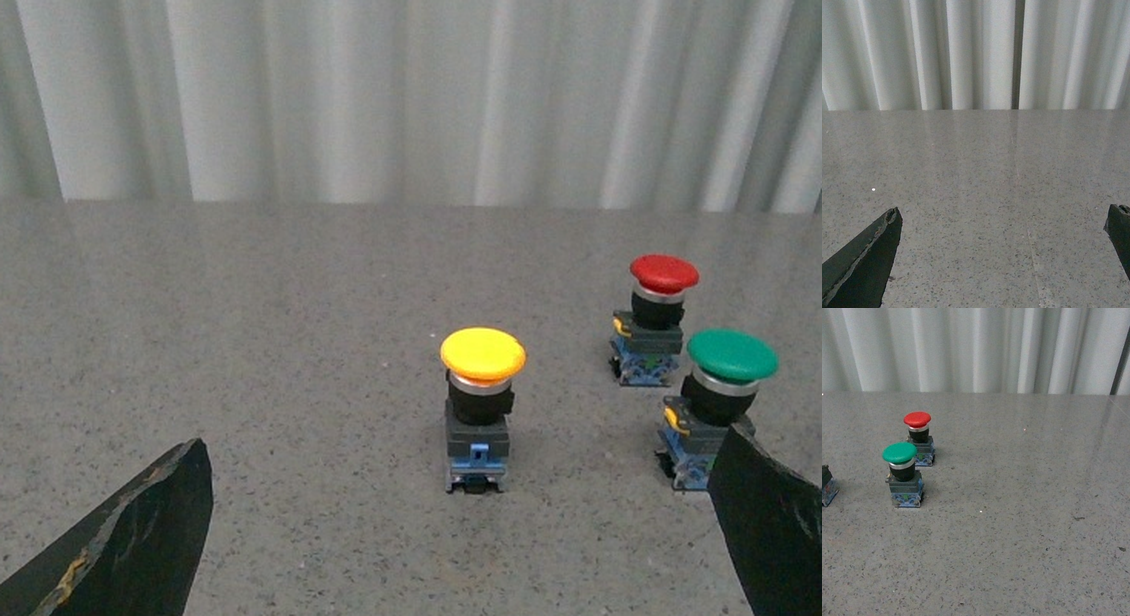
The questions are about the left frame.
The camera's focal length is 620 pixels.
| fingertip-to-yellow button at column 483, row 404 distance | 18 centimetres |
| fingertip-to-green-capped button at column 719, row 401 distance | 22 centimetres |
